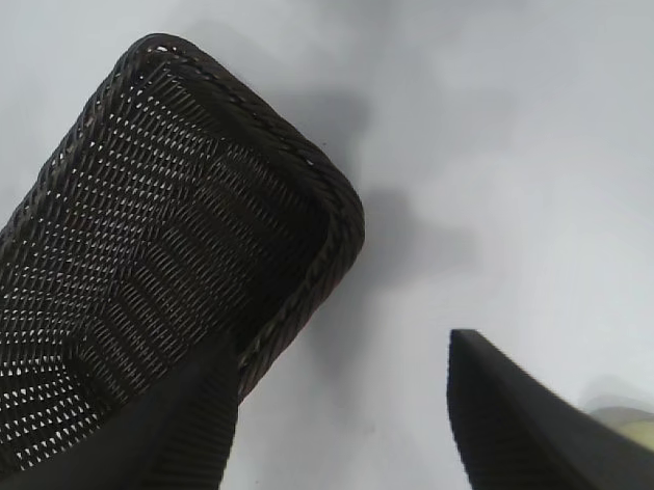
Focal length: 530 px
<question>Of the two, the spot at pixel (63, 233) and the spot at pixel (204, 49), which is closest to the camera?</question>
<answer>The spot at pixel (63, 233), I think.</answer>
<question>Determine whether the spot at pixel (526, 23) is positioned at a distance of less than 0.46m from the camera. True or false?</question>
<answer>true</answer>
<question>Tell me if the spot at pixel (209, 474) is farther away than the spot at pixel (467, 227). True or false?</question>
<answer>false</answer>
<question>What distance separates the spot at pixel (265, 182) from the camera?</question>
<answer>Somewhere near 0.37m.</answer>
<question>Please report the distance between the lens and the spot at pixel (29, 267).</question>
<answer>I'd estimate 0.35m.</answer>
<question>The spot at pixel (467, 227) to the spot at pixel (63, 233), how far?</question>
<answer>approx 0.26m</answer>
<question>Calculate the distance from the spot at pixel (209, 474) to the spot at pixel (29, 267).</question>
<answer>Looks like 0.28m.</answer>
